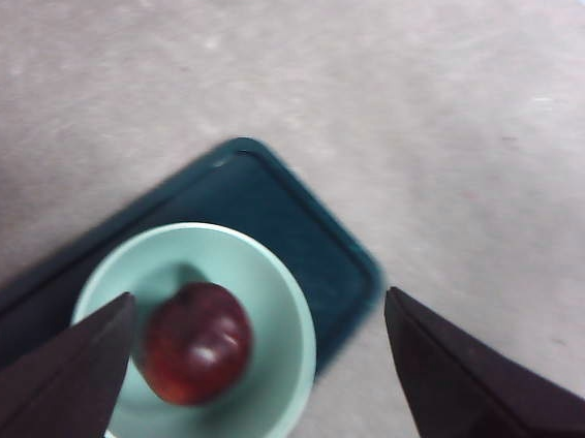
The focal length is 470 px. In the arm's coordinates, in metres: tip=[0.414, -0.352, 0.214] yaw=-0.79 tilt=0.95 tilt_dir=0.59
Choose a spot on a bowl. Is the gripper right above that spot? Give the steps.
Bowl: at (279, 292)
Going straight down, the gripper lands at: (188, 399)
Offset right in the image: about 0.046 m
Offset up in the image: about 0.057 m
Image right, in the arm's axes = (cos(yaw), sin(yaw)) = (cos(-0.79), sin(-0.79)) = (0.704, -0.710)
Image up, in the arm's axes = (-sin(yaw), cos(yaw)) = (0.710, 0.704)
Move = offset right * image right + offset up * image up = 0.046 * (0.704, -0.710) + 0.057 * (0.710, 0.704) = (0.073, 0.007) m
Goal = tip + move = (0.414, -0.352) + (0.073, 0.007) = (0.487, -0.345) m
Distance to move = sqrt(0.073^2 + 0.007^2) = 0.073 m
Lined up (within 0.02 m)? 0.073 >= 0.02, so no
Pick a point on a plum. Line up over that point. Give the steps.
Plum: at (198, 343)
Going straight down, the gripper lands at: (188, 399)
Offset right in the image: about 0.001 m
Offset up in the image: about 0.025 m
Image right, in the arm's axes = (cos(yaw), sin(yaw)) = (cos(-0.79), sin(-0.79)) = (0.704, -0.710)
Image up, in the arm's axes = (-sin(yaw), cos(yaw)) = (0.710, 0.704)
Move = offset right * image right + offset up * image up = 0.001 * (0.704, -0.710) + 0.025 * (0.710, 0.704) = (0.018, 0.017) m
Goal = tip + move = (0.414, -0.352) + (0.018, 0.017) = (0.432, -0.335) m
Distance to move = sqrt(0.018^2 + 0.017^2) = 0.025 m
Lined up before moving (within 0.02 m)? 0.025 >= 0.02, so no
